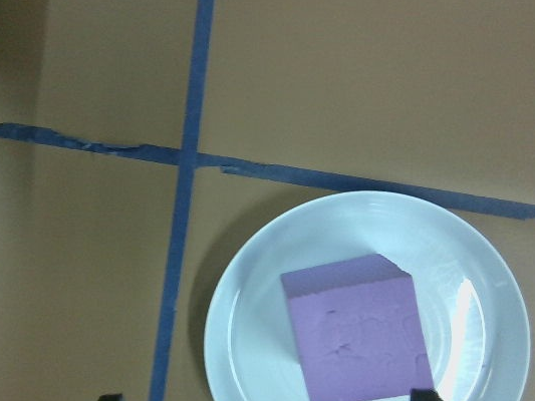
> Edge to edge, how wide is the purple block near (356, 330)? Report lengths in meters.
approx. 0.062m
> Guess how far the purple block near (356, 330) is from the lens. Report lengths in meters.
approx. 0.233m
